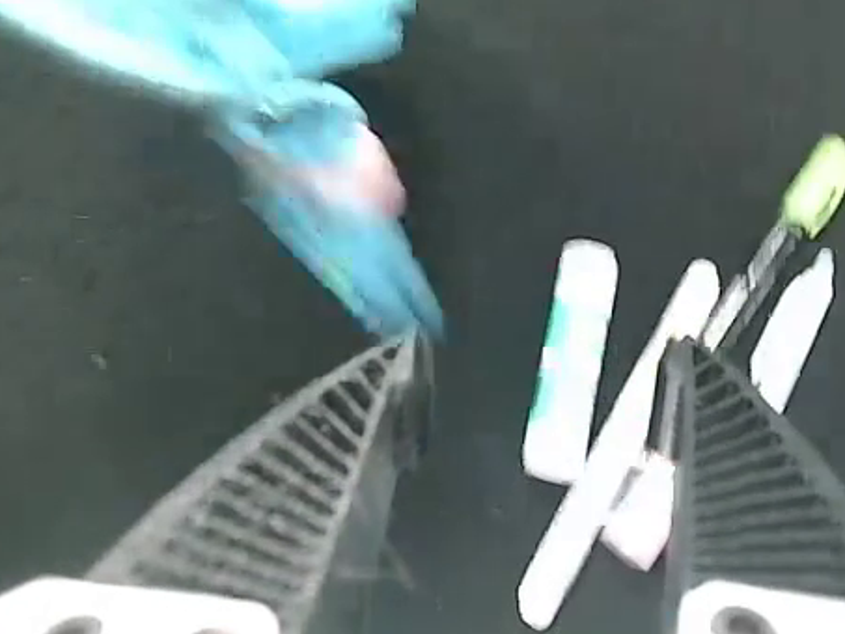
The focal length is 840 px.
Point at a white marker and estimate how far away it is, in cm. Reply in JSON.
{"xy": [566, 545], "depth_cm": 28.3}
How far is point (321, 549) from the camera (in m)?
0.088
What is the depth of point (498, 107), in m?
0.335
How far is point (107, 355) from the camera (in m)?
0.289
